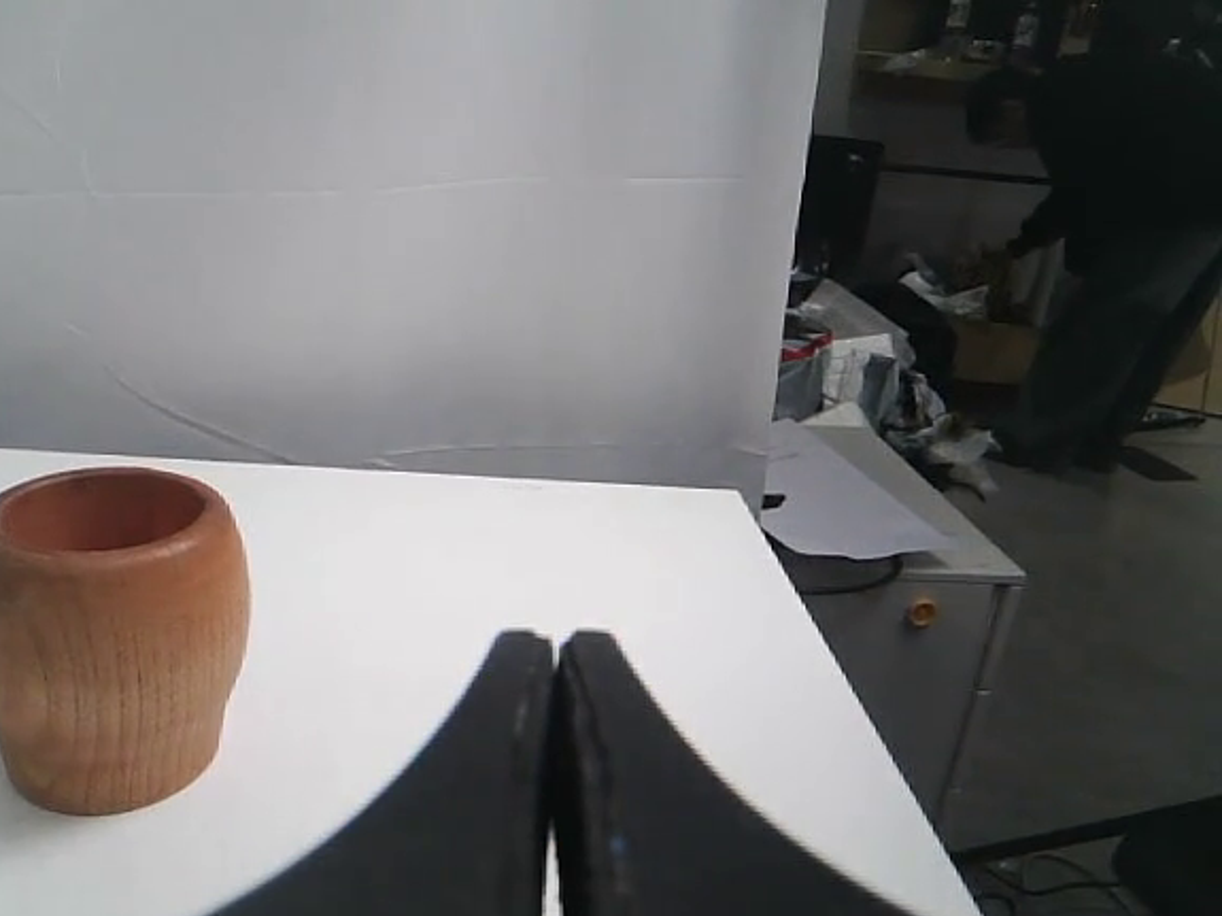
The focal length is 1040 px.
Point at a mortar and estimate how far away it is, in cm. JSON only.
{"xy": [103, 634], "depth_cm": 36.6}
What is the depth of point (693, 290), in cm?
78.1
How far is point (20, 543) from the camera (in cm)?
37.4
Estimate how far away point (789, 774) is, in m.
0.461
